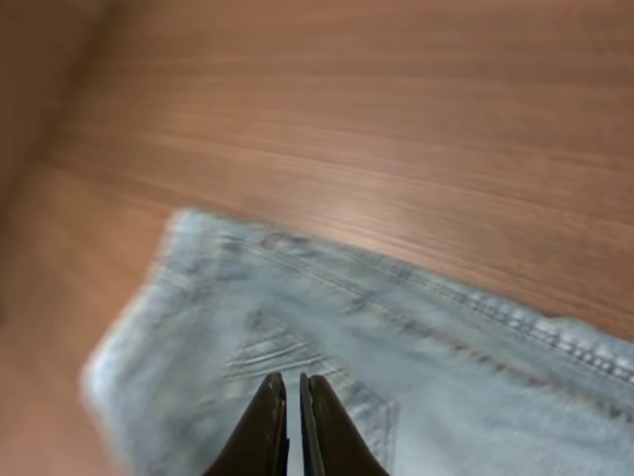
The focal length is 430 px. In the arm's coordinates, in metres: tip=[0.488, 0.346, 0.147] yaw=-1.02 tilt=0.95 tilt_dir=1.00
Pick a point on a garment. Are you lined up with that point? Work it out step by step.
Garment: at (486, 389)
Spot straight below the gripper: (461, 407)
Error right in the picture ≈ 0.012 m
Error up in the picture ≈ 0.009 m
Picture right, in the arm's axes = (cos(yaw), sin(yaw)) = (cos(-1.02), sin(-1.02)) = (0.523, -0.852)
Picture up, in the arm's axes = (-sin(yaw), cos(yaw)) = (0.852, 0.523)
Move = error right · picture right + error up · picture up = 0.012 · (0.523, -0.852) + 0.009 · (0.852, 0.523) = (0.014, -0.006) m
Goal = tip + move = (0.488, 0.346) + (0.014, -0.006) = (0.502, 0.340) m
Distance to move = √(0.014² + (-0.006)²) = 0.015 m
Lined up (within 0.02 m)? 0.015 < 0.02, so yes
